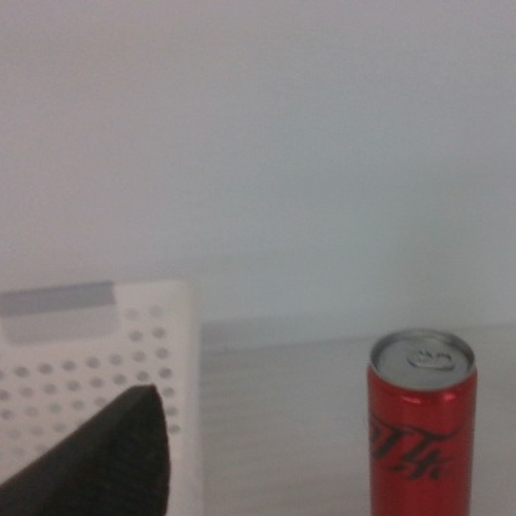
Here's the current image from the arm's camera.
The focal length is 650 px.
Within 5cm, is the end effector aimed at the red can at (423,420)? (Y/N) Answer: N
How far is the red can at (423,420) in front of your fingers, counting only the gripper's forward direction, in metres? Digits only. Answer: 0.158
